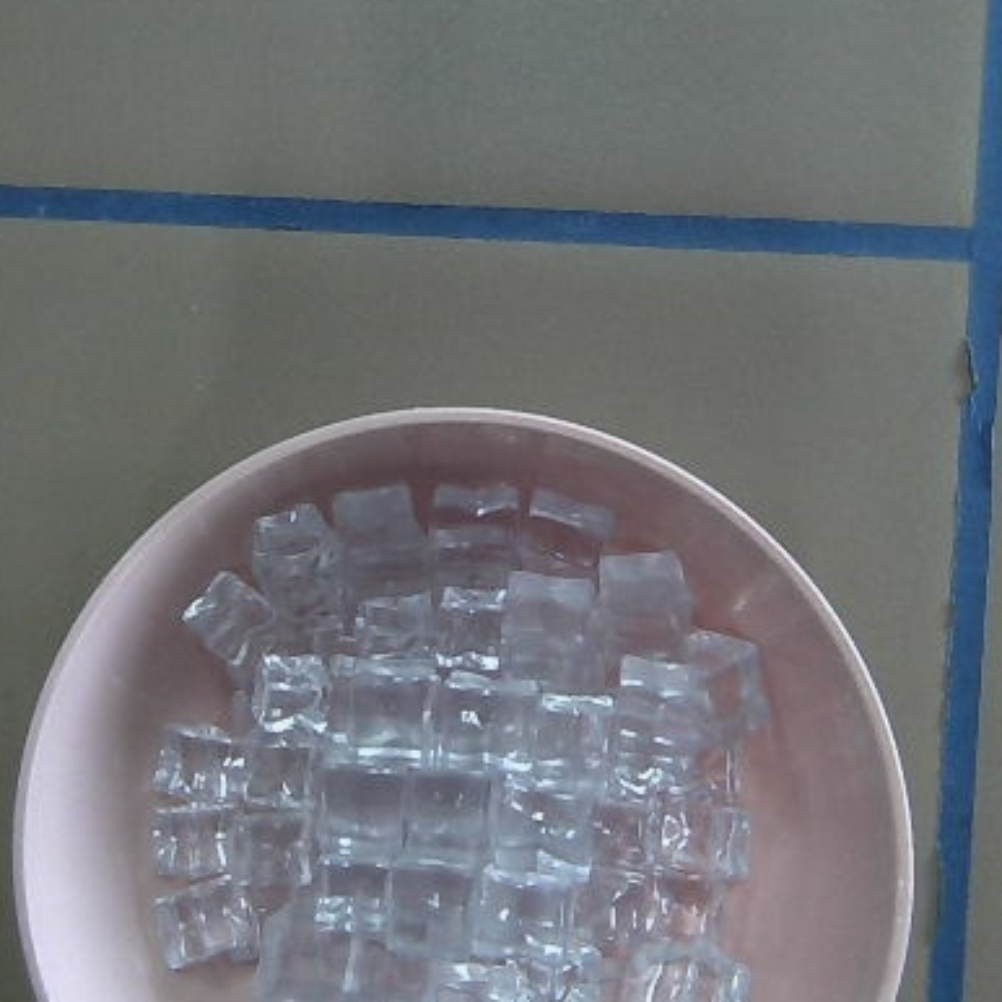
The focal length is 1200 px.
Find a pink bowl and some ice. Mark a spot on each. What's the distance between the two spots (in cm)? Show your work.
Pink bowl: pixel (821, 909), depth ≈ 29.7 cm
Ice: pixel (206, 922), depth ≈ 32.3 cm
Offset across the image ≈ 15.8 cm
Depth offset = 32.3 - 29.7 = 2.6 cm
Straight-line distance = √(offset across the image² + depth offset²) = √(15.8² + 2.6²) = 16.0 cm
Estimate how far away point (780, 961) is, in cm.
30.8
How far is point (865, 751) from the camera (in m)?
0.274
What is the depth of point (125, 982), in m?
0.304
